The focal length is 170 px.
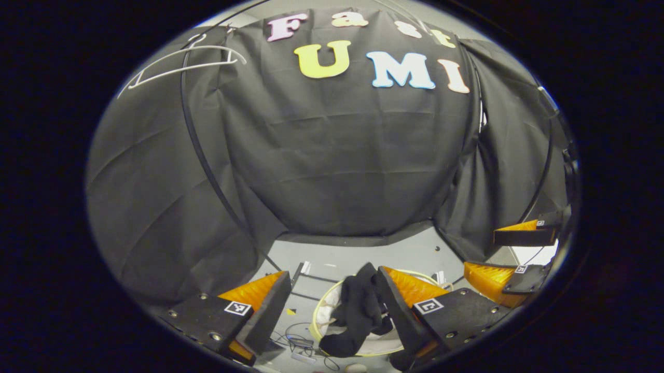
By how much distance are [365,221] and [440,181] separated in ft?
1.764

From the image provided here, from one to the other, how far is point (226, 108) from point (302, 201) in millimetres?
740

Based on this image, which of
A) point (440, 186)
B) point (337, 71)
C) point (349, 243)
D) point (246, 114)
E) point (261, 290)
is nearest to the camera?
point (261, 290)

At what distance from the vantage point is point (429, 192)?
85.3 centimetres

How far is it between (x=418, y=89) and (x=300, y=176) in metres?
0.771

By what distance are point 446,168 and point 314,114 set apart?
75.9 centimetres

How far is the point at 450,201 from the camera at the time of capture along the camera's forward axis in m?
0.841

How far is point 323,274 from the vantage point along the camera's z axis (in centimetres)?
76.9

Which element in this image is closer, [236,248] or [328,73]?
[328,73]

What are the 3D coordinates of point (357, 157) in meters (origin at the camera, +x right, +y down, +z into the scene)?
(0.127, -0.165, 0.769)

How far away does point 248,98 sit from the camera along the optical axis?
2.028 feet

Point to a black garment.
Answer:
(358, 311)

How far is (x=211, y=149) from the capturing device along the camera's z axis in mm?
638

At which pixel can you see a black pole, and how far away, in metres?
(199,155), 0.283 metres

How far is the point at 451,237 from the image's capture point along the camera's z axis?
852mm

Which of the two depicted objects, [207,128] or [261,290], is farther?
[207,128]

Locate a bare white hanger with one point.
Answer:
[182, 60]

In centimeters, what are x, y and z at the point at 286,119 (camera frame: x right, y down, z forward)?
(-20.6, -35.7, 68.3)

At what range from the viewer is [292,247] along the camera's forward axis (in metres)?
0.971

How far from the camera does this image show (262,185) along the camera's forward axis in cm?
89.6

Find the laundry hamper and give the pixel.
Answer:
[314,321]
